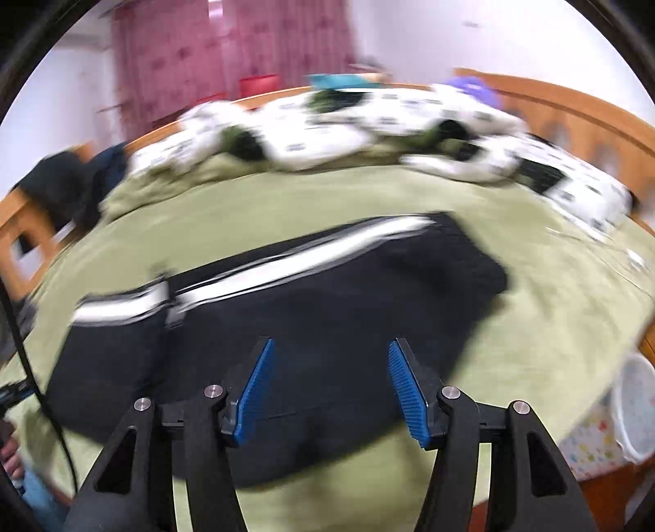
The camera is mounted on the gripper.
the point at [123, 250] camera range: 48.0 cm.
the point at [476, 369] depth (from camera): 20.1 cm.
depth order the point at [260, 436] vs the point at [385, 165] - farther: The point at [385, 165].
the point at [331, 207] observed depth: 47.9 cm.
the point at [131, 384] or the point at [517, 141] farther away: The point at [517, 141].
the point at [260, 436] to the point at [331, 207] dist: 41.3 cm.
